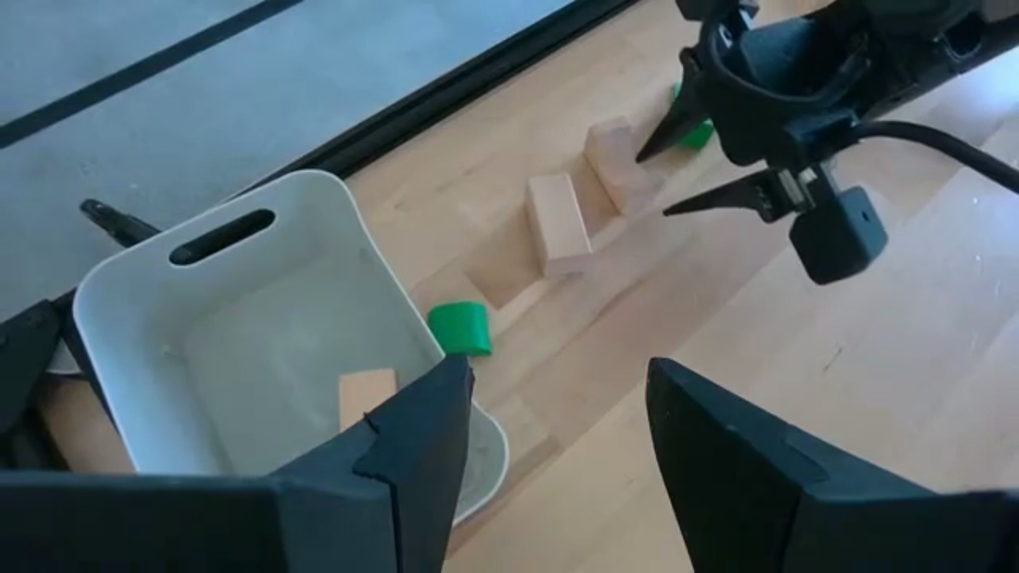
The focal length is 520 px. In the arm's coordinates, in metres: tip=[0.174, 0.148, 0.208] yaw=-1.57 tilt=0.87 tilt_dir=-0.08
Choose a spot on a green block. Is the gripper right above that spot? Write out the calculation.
Green block: pixel (464, 327)
Spot straight below the gripper: (498, 507)
Offset right in the picture ≈ -0.024 m
Offset up in the picture ≈ 0.100 m
Picture right, in the arm's axes = (cos(yaw), sin(yaw)) = (cos(-1.57), sin(-1.57)) = (0.001, -1.000)
Picture up, in the arm's axes = (-sin(yaw), cos(yaw)) = (1.000, 0.001)
Move = offset right · picture right + offset up · picture up = -0.024 · (0.001, -1.000) + 0.100 · (1.000, 0.001) = (0.100, 0.024) m
Target = tip + move = (0.174, 0.148) + (0.100, 0.024) = (0.274, 0.172) m
Length of the move = √(0.100² + 0.024²) = 0.103 m
Lined up (within 0.02 m)? 0.103 ≥ 0.02, so no
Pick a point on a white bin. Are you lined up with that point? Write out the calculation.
White bin: pixel (99, 301)
Spot straight below the gripper: (498, 507)
Offset right in the picture ≈ -0.201 m
Offset up in the picture ≈ 0.081 m
Picture right, in the arm's axes = (cos(yaw), sin(yaw)) = (cos(-1.57), sin(-1.57)) = (0.001, -1.000)
Picture up, in the arm's axes = (-sin(yaw), cos(yaw)) = (1.000, 0.001)
Move = offset right · picture right + offset up · picture up = -0.201 · (0.001, -1.000) + 0.081 · (1.000, 0.001) = (0.081, 0.201) m
Target = tip + move = (0.174, 0.148) + (0.081, 0.201) = (0.255, 0.349) m
Length of the move = √(0.081² + 0.201²) = 0.217 m
Lined up (within 0.02 m)? 0.217 ≥ 0.02, so no
